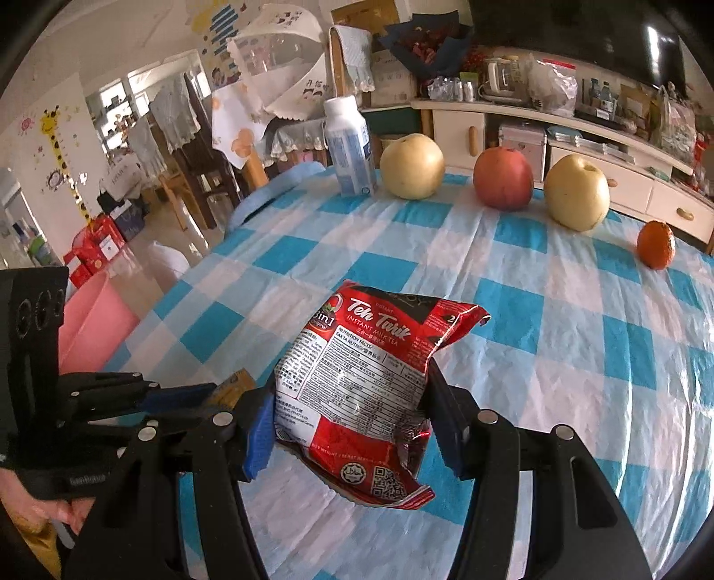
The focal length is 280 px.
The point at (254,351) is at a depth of 20 cm.
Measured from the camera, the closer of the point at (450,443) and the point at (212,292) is the point at (450,443).
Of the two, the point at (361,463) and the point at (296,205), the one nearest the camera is the point at (361,463).
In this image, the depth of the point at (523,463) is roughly 6 cm.
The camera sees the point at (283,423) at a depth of 9 cm.
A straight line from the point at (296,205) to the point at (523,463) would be 38 cm long.
